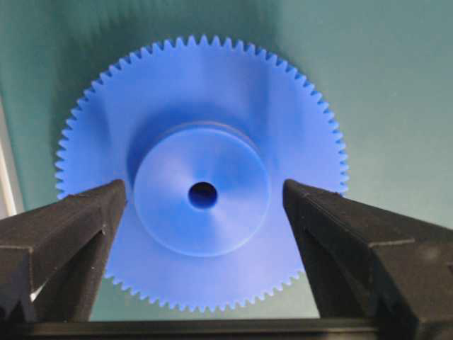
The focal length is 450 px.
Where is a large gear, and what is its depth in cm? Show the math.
Pixel: (202, 113)
Endpoints: (131, 291), (262, 50)
Apparent size = √((262 − 131)² + (291 − 50)²) = 274 px
Physical size ≈ 12.2 cm
Depth = focal length × physical size ÷ apparent size = 450 × 12.2 ÷ 274 = 20.0 cm
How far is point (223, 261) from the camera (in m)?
0.204
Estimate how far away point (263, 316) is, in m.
0.231
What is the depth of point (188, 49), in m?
0.180
